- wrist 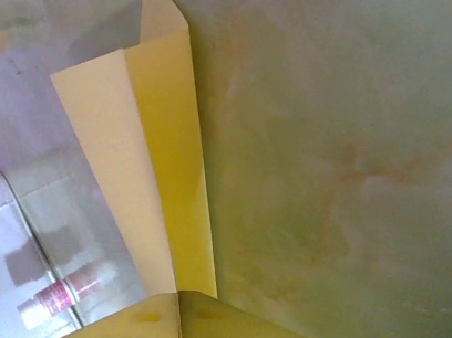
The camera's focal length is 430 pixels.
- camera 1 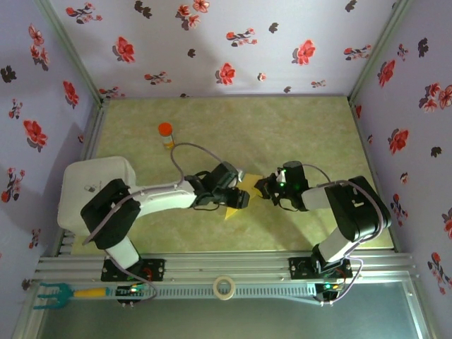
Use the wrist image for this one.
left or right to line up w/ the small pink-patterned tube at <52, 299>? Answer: left
